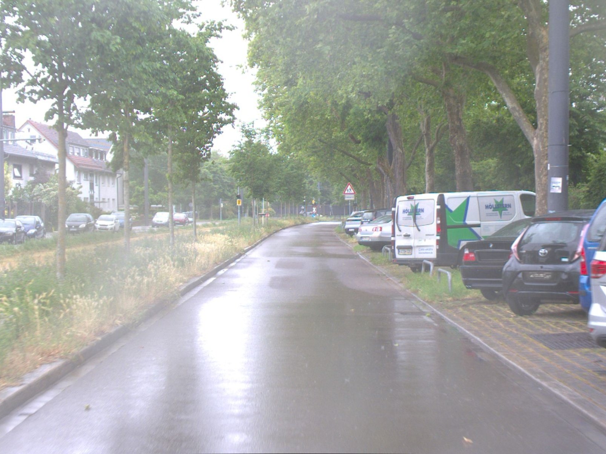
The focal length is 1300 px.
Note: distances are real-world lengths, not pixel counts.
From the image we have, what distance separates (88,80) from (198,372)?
620 centimetres

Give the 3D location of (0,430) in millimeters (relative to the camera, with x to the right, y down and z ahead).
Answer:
(-2085, 1399, 8954)

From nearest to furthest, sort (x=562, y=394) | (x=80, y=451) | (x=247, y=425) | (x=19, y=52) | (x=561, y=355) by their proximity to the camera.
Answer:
1. (x=80, y=451)
2. (x=247, y=425)
3. (x=562, y=394)
4. (x=561, y=355)
5. (x=19, y=52)

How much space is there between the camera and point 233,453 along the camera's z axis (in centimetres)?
804

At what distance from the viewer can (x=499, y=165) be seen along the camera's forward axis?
208 feet

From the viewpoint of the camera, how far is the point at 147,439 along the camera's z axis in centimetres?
867

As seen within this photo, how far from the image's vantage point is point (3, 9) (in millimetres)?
16994

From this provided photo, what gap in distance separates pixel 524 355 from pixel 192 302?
8565 mm

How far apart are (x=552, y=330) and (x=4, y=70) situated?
25.9 feet

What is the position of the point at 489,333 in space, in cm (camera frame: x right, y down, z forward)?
(231, 131, 1608)

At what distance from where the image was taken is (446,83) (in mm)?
40205

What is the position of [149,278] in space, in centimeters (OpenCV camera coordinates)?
(-231, 77, 1947)

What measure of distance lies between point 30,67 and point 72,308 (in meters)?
3.64

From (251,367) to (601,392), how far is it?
351cm

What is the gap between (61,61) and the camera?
16.1 metres

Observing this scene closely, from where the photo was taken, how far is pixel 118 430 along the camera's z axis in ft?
29.2

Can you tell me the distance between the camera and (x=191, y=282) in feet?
80.3

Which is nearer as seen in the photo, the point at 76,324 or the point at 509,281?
the point at 76,324

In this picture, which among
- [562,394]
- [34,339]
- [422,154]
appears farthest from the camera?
[422,154]

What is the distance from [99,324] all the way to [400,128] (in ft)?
171

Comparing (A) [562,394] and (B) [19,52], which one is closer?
(A) [562,394]

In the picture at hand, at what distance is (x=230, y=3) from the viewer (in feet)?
108

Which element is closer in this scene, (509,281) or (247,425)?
(247,425)
